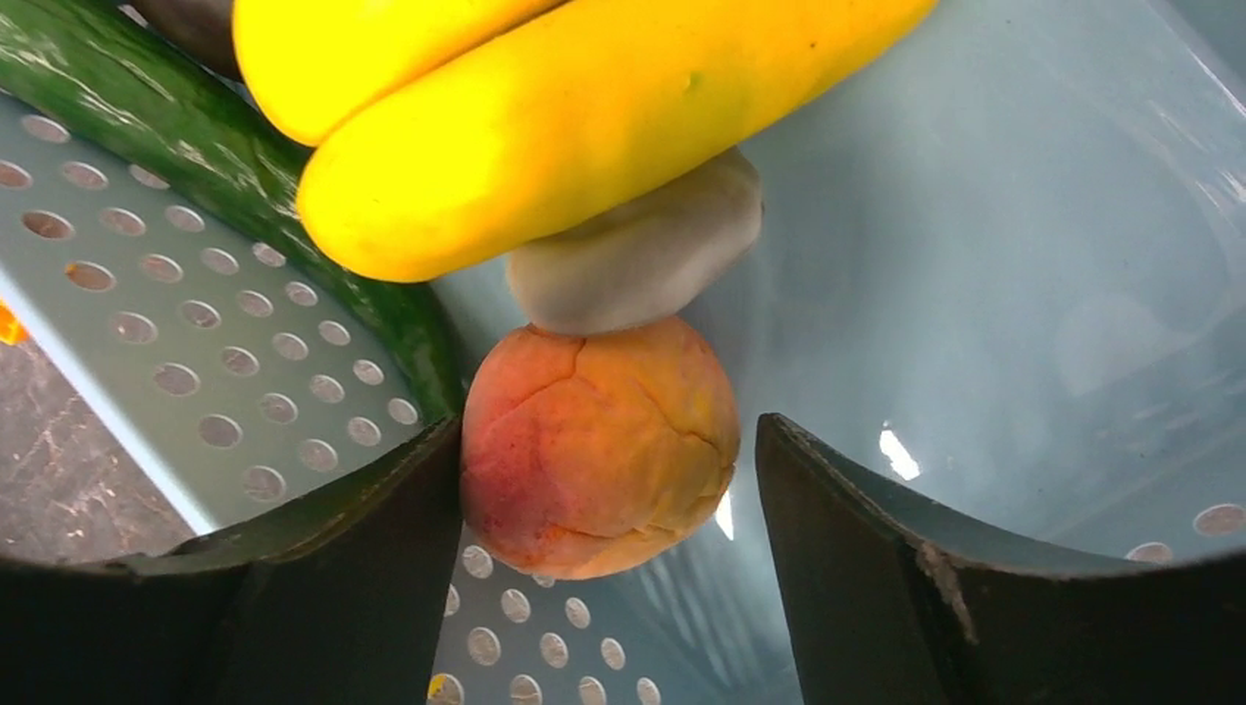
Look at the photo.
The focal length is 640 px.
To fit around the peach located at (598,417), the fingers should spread 5.5 centimeters.
